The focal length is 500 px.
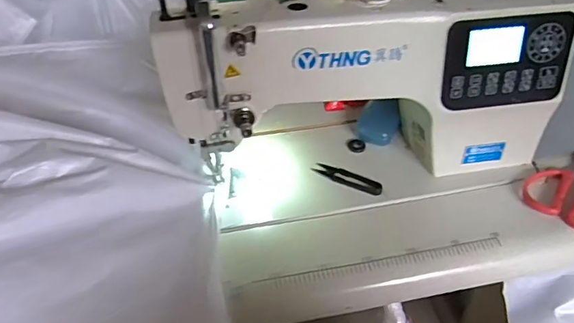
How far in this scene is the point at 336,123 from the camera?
747 mm

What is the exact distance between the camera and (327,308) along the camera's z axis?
0.53 metres

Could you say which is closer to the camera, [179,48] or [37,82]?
[179,48]

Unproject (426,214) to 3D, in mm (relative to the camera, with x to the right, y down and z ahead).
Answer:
(167, 63, 584)

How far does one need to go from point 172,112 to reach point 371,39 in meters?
0.22

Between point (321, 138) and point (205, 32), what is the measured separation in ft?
0.98

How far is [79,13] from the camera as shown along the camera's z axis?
1.28 metres

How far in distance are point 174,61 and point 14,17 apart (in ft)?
2.83

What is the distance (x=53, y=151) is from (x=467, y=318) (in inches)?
39.38

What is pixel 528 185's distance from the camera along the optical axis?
63.1 centimetres

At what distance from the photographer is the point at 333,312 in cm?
52.5

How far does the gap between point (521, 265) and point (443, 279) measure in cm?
9.6

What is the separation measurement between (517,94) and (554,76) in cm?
4.7

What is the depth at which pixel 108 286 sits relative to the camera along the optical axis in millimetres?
490

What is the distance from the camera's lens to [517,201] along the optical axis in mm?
607

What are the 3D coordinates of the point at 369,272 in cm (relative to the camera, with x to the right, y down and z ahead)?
(9.1, 12.0, 54.1)

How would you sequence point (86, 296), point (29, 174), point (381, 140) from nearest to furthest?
point (86, 296) < point (29, 174) < point (381, 140)

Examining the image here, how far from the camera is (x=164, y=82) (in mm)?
508

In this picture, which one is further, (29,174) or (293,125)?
(293,125)

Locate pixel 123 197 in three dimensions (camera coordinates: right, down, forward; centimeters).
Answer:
(-17.8, 3.8, 55.2)

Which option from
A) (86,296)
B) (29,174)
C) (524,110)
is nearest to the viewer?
(86,296)

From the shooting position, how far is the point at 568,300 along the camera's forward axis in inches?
30.31

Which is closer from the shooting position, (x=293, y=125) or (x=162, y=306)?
(x=162, y=306)
